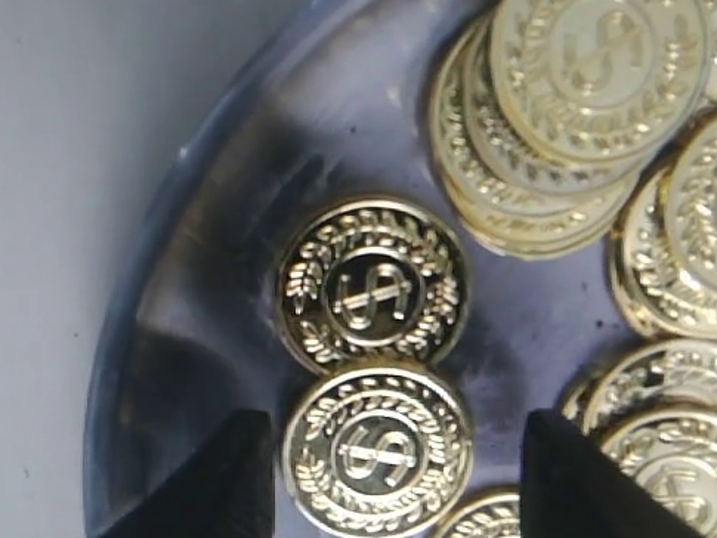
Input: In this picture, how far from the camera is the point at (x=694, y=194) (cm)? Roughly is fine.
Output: Roughly 11cm from the viewpoint.
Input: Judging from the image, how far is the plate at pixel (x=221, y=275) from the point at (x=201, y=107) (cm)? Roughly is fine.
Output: roughly 3cm
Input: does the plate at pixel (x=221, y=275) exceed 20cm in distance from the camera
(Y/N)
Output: N
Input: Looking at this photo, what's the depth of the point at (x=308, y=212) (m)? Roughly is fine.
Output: Depth: 0.12m.
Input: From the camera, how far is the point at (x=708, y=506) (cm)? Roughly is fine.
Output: Roughly 12cm.
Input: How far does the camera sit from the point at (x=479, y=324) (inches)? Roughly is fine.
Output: It's 5in away.
